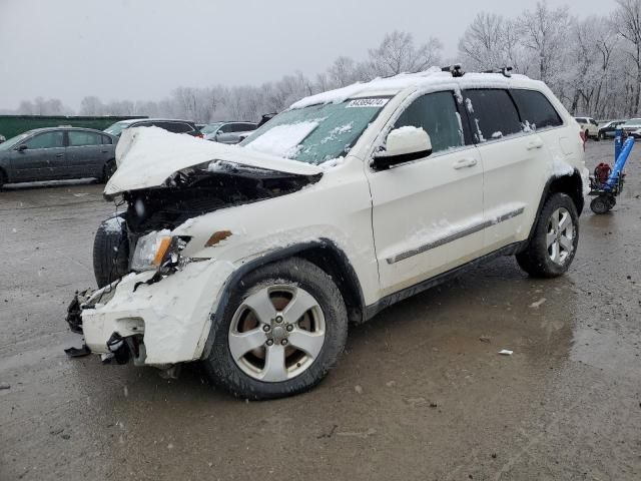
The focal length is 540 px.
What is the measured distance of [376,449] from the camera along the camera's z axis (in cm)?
251

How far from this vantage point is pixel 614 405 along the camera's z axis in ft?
9.17

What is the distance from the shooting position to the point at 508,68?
482 cm

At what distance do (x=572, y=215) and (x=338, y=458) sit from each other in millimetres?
3528

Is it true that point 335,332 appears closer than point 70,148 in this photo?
Yes

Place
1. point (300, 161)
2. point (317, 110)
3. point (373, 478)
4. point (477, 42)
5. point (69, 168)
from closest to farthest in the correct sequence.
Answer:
1. point (373, 478)
2. point (300, 161)
3. point (317, 110)
4. point (69, 168)
5. point (477, 42)

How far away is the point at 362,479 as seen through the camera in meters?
2.31

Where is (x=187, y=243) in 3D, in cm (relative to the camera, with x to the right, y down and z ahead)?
(-67, 1, 271)

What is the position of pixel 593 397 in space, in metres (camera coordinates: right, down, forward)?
(1.46, 0.84, 2.88)

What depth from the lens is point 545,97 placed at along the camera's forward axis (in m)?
4.90

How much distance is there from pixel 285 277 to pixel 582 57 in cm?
6883

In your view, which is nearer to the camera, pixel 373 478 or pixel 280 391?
pixel 373 478

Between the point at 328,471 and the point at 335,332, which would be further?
the point at 335,332

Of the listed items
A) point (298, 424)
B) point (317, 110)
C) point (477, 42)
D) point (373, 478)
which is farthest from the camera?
point (477, 42)

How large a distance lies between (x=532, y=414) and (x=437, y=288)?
209 centimetres

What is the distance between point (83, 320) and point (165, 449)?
811 mm

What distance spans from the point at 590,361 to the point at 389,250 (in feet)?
4.61

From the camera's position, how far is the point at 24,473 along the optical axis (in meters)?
2.44

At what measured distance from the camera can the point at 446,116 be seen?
3.93 meters

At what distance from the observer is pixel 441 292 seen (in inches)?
185

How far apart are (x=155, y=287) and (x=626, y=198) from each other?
9216 mm

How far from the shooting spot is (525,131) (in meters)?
4.52

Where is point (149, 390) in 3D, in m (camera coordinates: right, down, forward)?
(-1.00, 0.88, 3.16)
